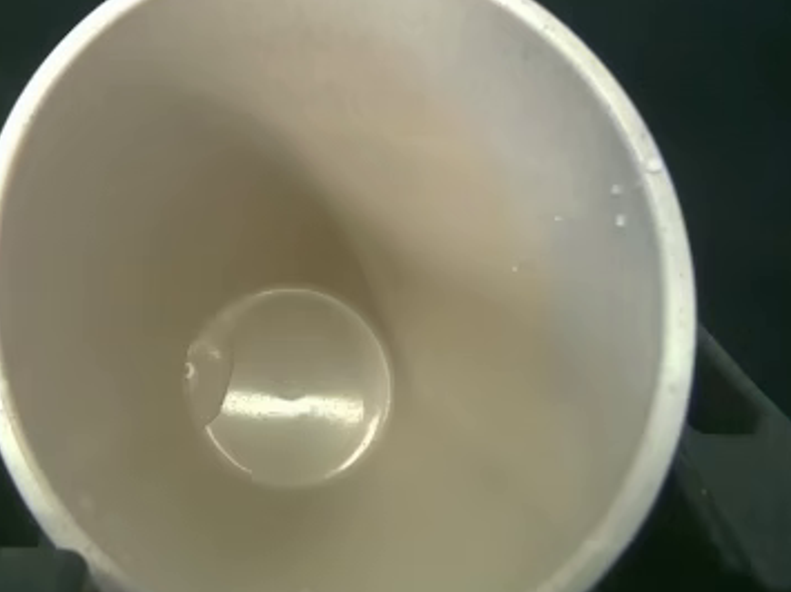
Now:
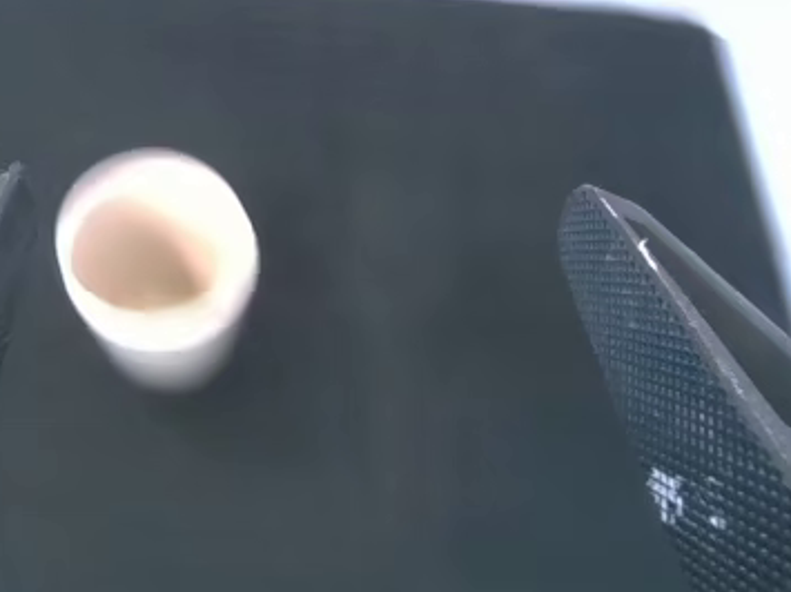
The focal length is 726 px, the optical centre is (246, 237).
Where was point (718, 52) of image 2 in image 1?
out of view
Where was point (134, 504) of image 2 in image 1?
out of view
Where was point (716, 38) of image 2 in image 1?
out of view
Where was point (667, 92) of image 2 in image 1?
out of view
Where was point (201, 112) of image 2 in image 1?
out of view
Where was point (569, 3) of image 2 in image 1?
out of view
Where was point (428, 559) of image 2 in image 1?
out of view
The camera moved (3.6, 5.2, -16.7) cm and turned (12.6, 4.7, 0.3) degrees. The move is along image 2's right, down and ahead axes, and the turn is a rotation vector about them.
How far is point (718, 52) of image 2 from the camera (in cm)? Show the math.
Same point in image 1: out of view, so can't triangulate
Depth ≈ 51.7 cm
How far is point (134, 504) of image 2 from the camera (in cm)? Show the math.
Same point in image 1: out of view, so can't triangulate
Depth ≈ 34.6 cm
